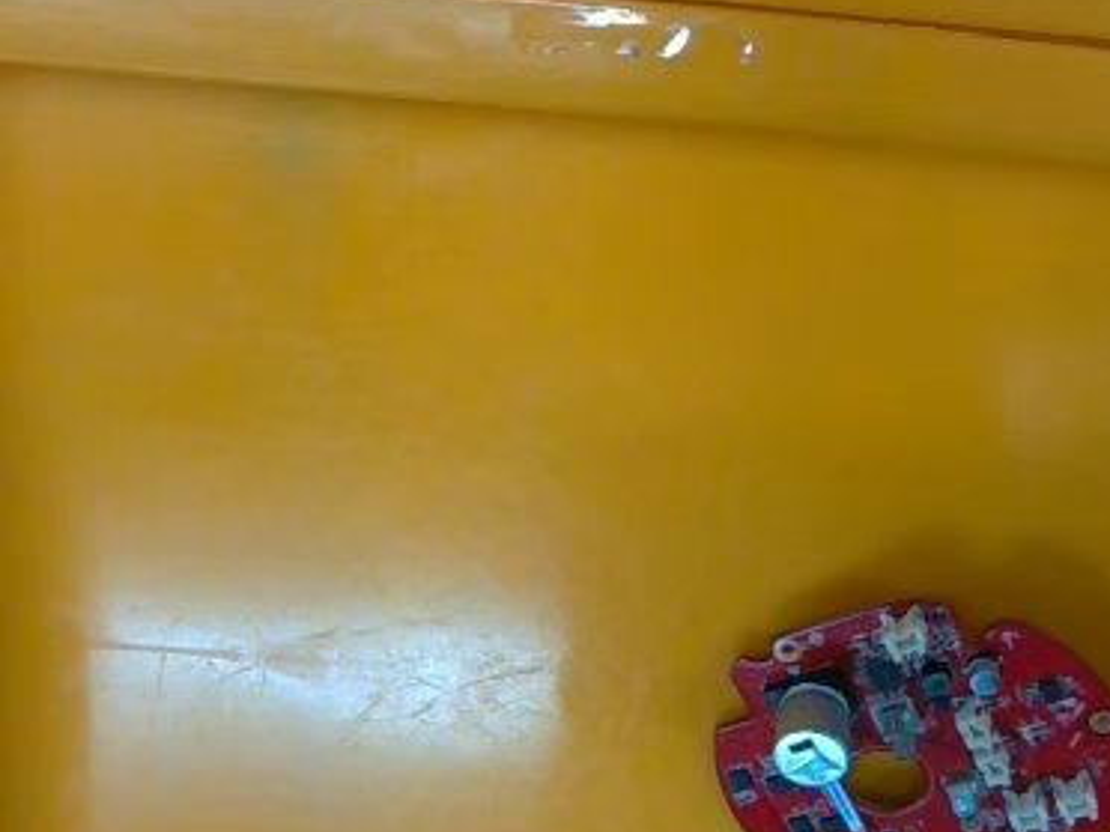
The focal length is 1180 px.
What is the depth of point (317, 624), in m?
0.255
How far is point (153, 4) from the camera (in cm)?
14.7
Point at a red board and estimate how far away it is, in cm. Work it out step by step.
Pixel: (1042, 744)
Edge pixels: (741, 825), (1093, 671)
Size in the image = sqrt((1093 - 741)**2 + (825 - 671)**2) = 384 px
Actual size ~ 8.9 cm
Distance = focal length * actual size / size in the image = 1180 * 8.9 / 384 = 27.3 cm
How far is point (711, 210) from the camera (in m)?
0.223
